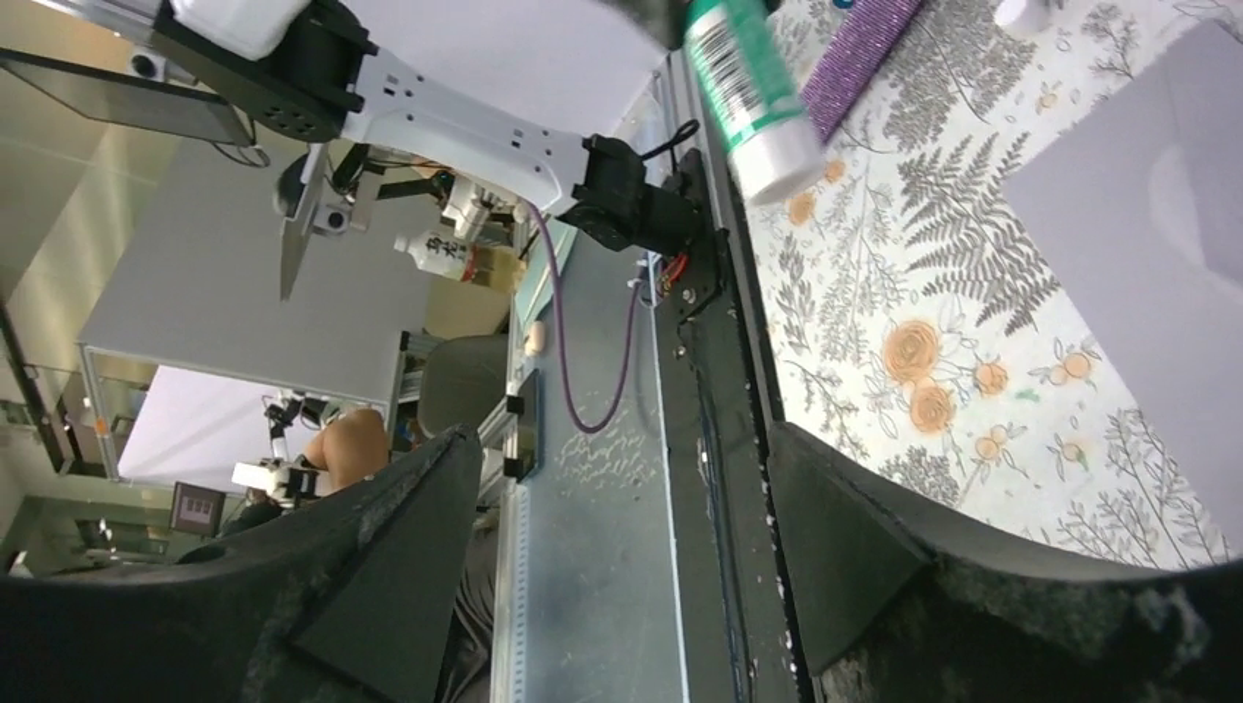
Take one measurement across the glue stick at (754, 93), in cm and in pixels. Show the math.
Actual size ≈ 1.8 cm
Opposite edges: (712, 110), (791, 80)
Apparent size = √((791 − 712)² + (110 − 80)²) = 85 px
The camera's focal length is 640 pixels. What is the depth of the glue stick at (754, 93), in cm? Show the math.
Distance = focal length × actual size / apparent size = 640 × 1.8 / 85 = 13.6 cm
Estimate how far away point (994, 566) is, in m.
0.066
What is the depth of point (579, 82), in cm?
85.5
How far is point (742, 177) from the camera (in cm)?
14.7
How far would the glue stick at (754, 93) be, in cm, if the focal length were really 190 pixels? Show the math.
Distance = focal length × actual size / apparent size = 190 × 1.8 / 85 = 4.0 cm
